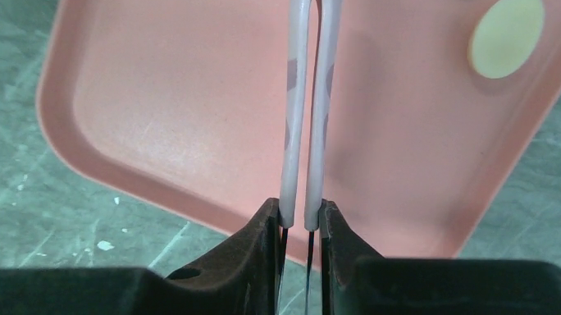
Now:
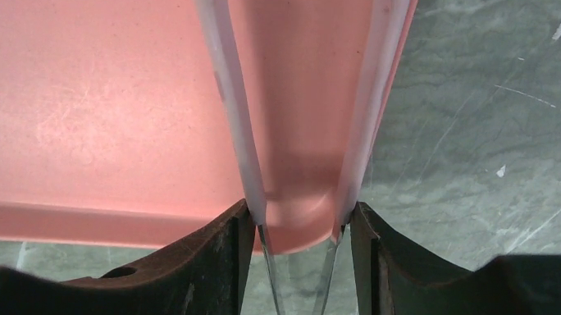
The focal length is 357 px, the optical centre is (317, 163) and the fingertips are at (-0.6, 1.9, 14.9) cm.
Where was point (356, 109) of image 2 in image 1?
[470, 192]
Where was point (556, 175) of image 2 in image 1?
out of view
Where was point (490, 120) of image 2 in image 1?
[560, 229]
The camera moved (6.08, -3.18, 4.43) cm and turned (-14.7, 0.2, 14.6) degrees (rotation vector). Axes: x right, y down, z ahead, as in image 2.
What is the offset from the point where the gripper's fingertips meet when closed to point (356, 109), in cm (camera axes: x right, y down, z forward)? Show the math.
In image 1: (470, 192)
Lens distortion: small
Corrected for the turn = (470, 192) rotated by (14.7, -0.2, -14.6) degrees = (463, 60)
Disparity in x = 463 - 356 = 107 px
Pixels from centre = 463 - 317 = 146 px
Depth = (focal length * move right - pixels from centre * move ahead) / disparity = (357 * 6.08 - 146 * 4.43) / 107 = (2170.56 - 646.78) / 107 = 1523.78 / 107 = 14.2 cm
Right of the camera = (x - centre x) * depth / focal length = (356 - 317) * 14.2 / 357 = 1.6 cm
Down from the camera = (y - centre y) * depth / focal length = (109 - 163) * 14.2 / 357 = -2.1 cm
Offset = (right, down, depth) - fingertips = (1.6, -2.1, 14.2) - (-0.6, 1.9, 14.9) = (2.2, -4.0, -0.7) cm
Between the fingers? no
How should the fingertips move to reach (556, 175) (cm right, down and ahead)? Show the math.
In image 1: out of view, so can't triangulate
Depth ≈ 18.2 cm
Right of the camera = (x - centre x) * depth / focal length = (556 - 317) * 18.2 / 357 = 12.2 cm
Down from the camera = (y - centre y) * depth / focal length = (175 - 163) * 18.2 / 357 = 0.6 cm
Offset = (right, down, depth) - fingertips = (12.2, 0.6, 18.2) - (-0.6, 1.9, 14.9) = (12.8, -1.3, 3.3) cm
Between the fingers? no
